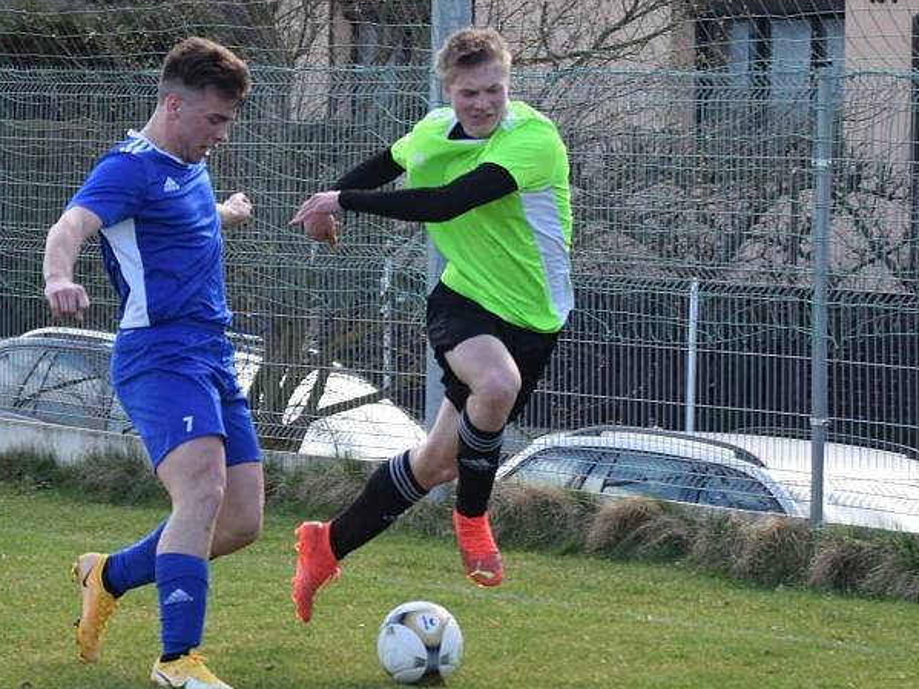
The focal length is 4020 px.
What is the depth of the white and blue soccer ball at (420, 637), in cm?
1294.5
